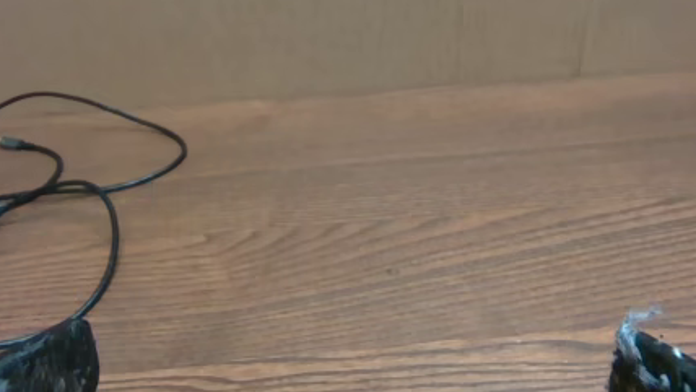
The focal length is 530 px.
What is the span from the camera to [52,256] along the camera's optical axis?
39.5 cm

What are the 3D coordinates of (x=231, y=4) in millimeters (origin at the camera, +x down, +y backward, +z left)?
(-206, -559, 125)

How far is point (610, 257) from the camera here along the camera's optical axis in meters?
0.354

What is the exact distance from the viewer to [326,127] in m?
0.541

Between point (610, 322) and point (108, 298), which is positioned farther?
point (108, 298)

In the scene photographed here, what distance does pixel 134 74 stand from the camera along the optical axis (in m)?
0.596

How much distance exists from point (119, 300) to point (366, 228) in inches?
6.90

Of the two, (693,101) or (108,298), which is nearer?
(108,298)

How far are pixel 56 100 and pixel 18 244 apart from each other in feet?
0.863

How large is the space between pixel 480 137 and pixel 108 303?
34.7 centimetres

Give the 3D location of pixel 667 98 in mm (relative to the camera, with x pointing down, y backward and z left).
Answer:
(-105, -553, -345)

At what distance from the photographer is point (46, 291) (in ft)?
1.193

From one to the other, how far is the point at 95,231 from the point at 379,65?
0.347 metres

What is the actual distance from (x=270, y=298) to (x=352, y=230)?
85 mm

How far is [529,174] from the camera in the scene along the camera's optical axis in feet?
1.458

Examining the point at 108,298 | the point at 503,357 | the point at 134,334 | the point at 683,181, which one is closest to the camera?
the point at 503,357

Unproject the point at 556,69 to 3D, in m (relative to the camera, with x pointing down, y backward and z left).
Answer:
(-0.151, -0.612, -0.248)

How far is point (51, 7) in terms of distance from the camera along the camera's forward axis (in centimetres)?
55.3

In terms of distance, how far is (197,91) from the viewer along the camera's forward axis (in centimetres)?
61.1

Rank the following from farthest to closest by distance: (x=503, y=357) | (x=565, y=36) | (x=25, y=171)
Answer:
(x=565, y=36) → (x=25, y=171) → (x=503, y=357)

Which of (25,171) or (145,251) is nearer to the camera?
(145,251)

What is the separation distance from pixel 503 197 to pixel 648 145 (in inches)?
6.61

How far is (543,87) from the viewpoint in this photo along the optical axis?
597 mm
